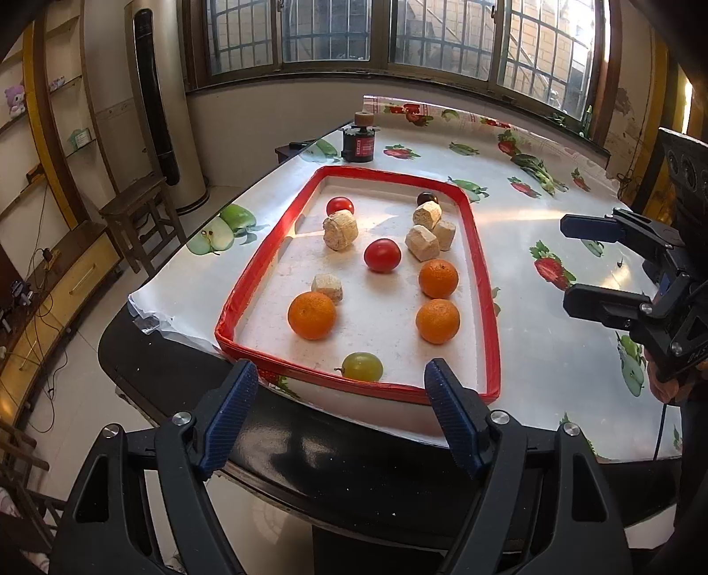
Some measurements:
| the point at (x=532, y=121) depth value | 94.6 centimeters. |
| distance camera to the point at (x=176, y=403) | 16.5 centimeters. |
| measured depth of the point at (x=435, y=338) | 19.5 centimeters. |
| direct distance the point at (x=159, y=313)–the point at (x=214, y=441) | 18.4 centimeters. |
| distance from the point at (x=435, y=338) to the point at (x=176, y=403) | 20.2 centimeters. |
| which nearer the point at (x=159, y=313) vs the point at (x=173, y=111) | The point at (x=159, y=313). |
| depth reading for the point at (x=214, y=441) | 6.7 centimeters. |
